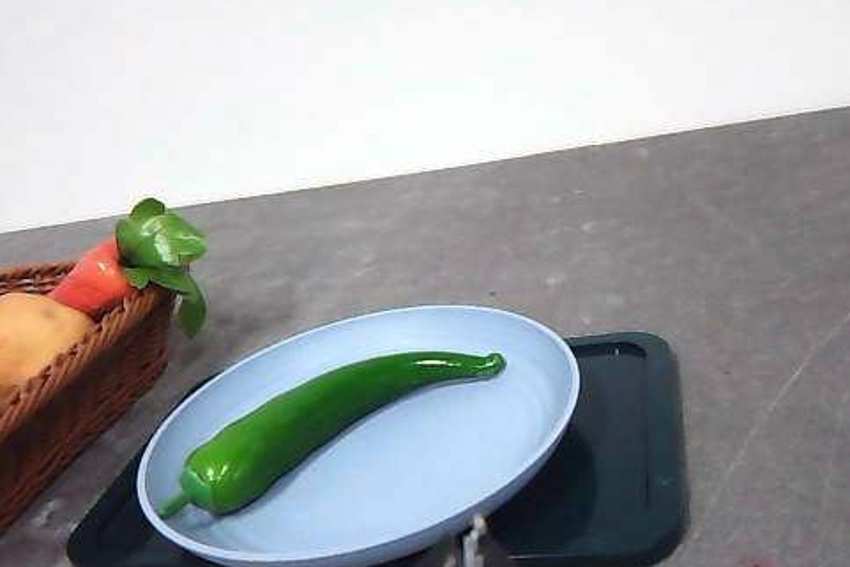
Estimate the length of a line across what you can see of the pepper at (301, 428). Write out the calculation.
Physical size ≈ 15.1 cm
Edge pixels: (173, 496), (450, 351)
Apparent size = √((450 - 173)² + (496 - 351)²) = 313 px
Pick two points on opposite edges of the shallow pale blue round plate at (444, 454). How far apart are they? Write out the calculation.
Physical size ≈ 19.2 cm
Edge pixels: (145, 513), (576, 370)
Apparent size = √((576 - 145)² + (513 - 370)²) = 454 px
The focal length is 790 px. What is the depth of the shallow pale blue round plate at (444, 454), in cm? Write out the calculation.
Distance = focal length × physical size / apparent size = 790 × 19.2 / 454 = 33.4 cm
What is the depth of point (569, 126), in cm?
70.0
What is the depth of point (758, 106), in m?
0.668
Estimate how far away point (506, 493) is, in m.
0.302
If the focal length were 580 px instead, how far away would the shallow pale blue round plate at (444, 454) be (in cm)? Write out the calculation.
Distance = focal length × physical size / apparent size = 580 × 19.2 / 454 = 24.5 cm
